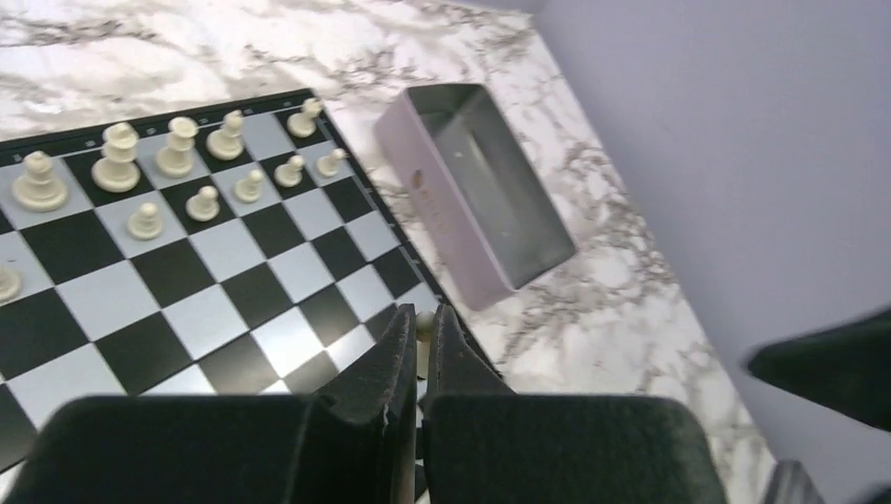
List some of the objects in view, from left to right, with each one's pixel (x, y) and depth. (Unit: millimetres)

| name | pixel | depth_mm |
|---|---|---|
| black and white chessboard | [253, 271] | 272 |
| gray rectangular box | [494, 224] | 442 |

